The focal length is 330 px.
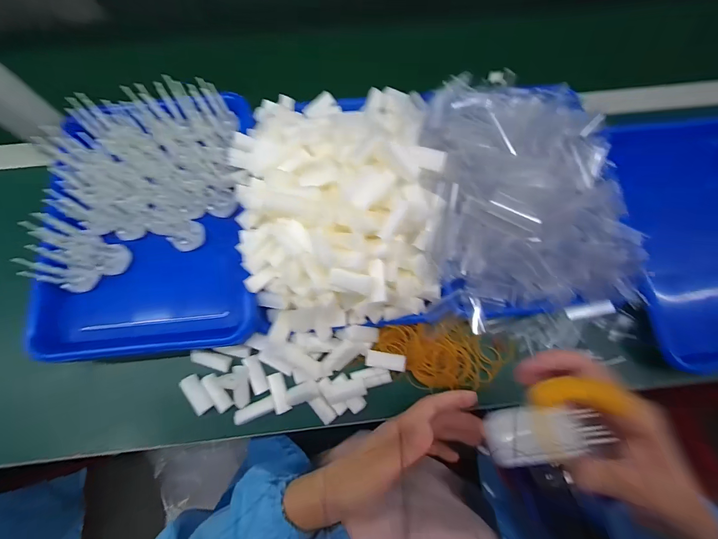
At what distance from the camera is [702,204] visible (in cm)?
55.1

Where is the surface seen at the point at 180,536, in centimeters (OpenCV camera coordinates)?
(-16.9, 25.3, 31.0)

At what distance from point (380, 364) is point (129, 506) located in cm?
113.3

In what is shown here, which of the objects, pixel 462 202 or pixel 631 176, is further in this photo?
pixel 631 176

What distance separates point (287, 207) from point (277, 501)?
273 millimetres

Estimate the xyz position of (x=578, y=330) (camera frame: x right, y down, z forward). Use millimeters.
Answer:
(273, 76, 406)

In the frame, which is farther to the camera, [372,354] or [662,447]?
[372,354]

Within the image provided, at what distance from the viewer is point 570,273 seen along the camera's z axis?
389 mm

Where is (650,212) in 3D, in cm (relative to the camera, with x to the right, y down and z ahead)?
(59.4, -11.7, 66.6)

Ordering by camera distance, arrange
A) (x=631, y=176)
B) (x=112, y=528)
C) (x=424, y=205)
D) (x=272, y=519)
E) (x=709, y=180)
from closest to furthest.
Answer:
(x=272, y=519) → (x=424, y=205) → (x=709, y=180) → (x=631, y=176) → (x=112, y=528)

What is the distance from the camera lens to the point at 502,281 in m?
0.384

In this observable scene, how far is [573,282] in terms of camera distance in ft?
1.269

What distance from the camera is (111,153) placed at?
0.405 meters

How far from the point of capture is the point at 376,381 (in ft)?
1.279

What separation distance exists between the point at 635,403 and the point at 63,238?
55.6 cm

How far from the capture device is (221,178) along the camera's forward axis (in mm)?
407

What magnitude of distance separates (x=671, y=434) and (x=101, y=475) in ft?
4.390

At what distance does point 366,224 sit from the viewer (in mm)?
332

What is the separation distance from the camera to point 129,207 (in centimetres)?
40.6

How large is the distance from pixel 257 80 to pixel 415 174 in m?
0.423

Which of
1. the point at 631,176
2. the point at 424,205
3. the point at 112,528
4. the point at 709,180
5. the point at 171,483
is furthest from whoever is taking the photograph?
the point at 112,528
